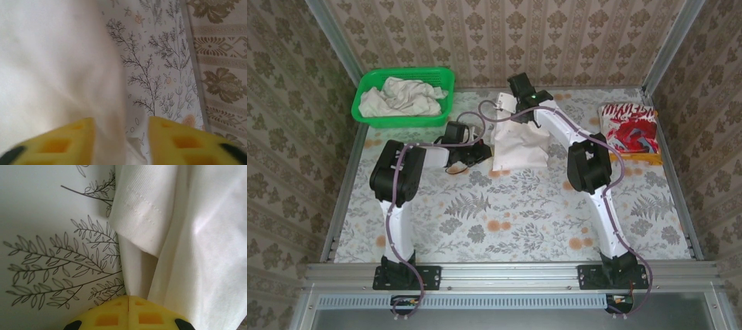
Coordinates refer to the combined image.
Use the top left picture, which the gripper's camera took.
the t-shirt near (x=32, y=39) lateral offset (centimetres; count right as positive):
-7.1
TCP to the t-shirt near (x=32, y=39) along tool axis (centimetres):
6.5
